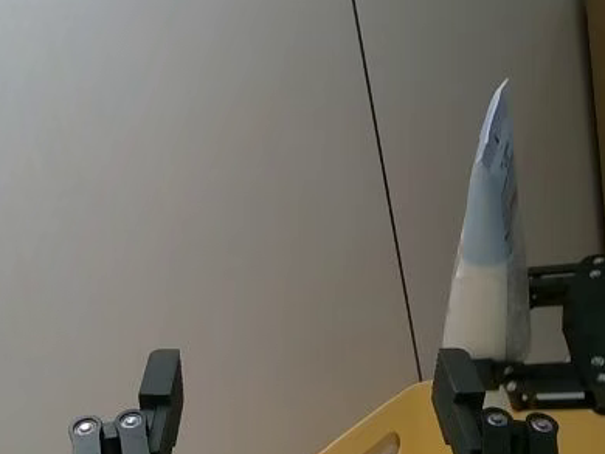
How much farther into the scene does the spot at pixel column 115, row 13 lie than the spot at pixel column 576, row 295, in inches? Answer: Looks like 3.5 inches.
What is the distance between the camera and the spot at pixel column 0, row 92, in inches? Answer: That's 14.2 inches.
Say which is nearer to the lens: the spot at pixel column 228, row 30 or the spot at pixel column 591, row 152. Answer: The spot at pixel column 228, row 30 is the nearer one.
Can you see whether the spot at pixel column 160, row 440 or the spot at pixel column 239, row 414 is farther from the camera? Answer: I think the spot at pixel column 239, row 414.
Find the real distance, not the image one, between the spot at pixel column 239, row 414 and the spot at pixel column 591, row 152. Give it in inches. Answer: Best guess: 26.0 inches.
